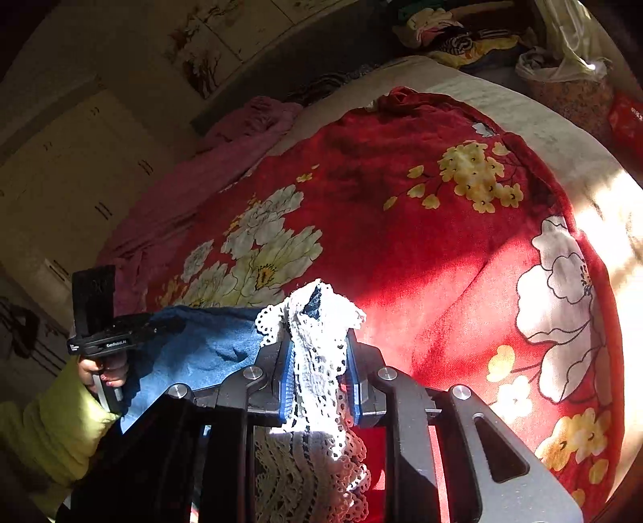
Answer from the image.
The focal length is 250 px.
Input: Are the camera and the point at <297, 87> separated by more than 3 metres?
Output: No
Input: Less than 0.2 metres from the camera: is that where the point at <154, 343> is?
Output: No
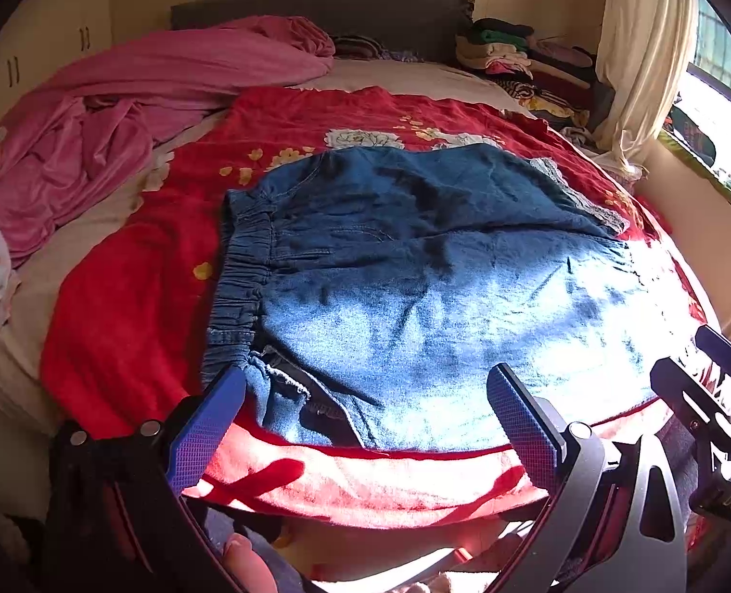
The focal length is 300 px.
Input: Are the camera and the point at <548, 325> separated by more than 0.3 metres?
Output: No
Input: Less than 0.29 metres from the camera: is that where the point at <542, 384> is?
Output: Yes
